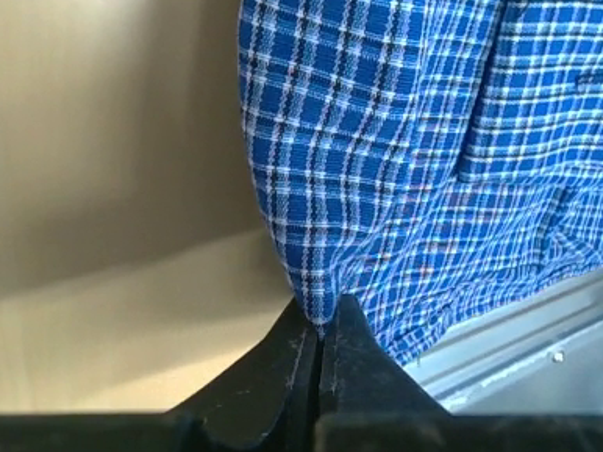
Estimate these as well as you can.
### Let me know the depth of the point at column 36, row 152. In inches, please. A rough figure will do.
5 in

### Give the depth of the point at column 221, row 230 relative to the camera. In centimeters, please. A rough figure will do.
16 cm

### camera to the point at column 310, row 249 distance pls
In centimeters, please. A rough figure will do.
14 cm

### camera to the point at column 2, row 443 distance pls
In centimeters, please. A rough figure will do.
3 cm

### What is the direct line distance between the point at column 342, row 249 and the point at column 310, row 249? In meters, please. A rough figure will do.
0.01 m

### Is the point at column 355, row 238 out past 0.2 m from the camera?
No

